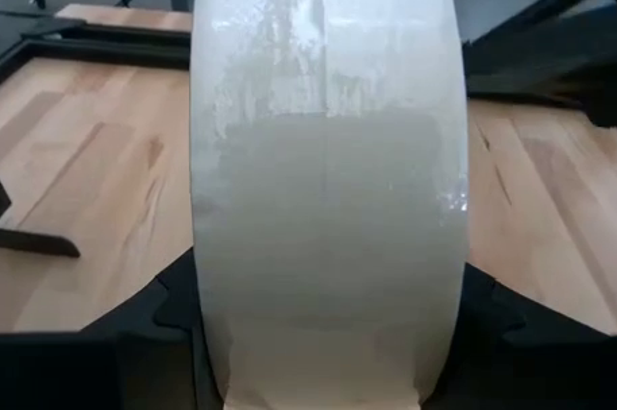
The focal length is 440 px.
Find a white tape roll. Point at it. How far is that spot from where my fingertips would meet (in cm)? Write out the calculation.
Where the fingertips would meet: at (319, 247), depth ≈ 11.0 cm
White tape roll: at (331, 127), depth ≈ 5.9 cm
Forward = object depth − fingertip depth = 5.9 − 11.0 = -5.1 cm
Right of the fingertips ≈ -0.3 cm
Down from the fingertips ≈ -2.5 cm
Straight-line distance = √(forward² + right² + down²) = √((-5.1)² + (-0.3)² + (-2.5)²) = 5.7 cm
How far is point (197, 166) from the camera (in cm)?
6.1
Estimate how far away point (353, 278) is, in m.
0.06
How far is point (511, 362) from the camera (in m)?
0.06
